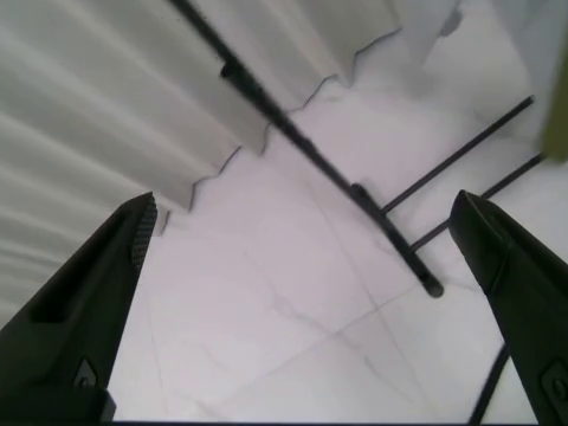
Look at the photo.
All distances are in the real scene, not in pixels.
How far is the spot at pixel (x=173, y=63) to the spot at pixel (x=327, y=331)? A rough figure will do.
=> From the spot at pixel (x=173, y=63) to the spot at pixel (x=327, y=331) it is 927mm.
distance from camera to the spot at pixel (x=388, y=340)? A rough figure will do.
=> From the viewpoint of this photo, the spot at pixel (x=388, y=340) is 1018mm away.
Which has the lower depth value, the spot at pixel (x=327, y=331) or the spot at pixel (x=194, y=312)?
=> For the spot at pixel (x=327, y=331) versus the spot at pixel (x=194, y=312), closer to the camera is the spot at pixel (x=327, y=331).
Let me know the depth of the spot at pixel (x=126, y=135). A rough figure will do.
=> From where the picture was taken, the spot at pixel (x=126, y=135) is about 1313mm away.
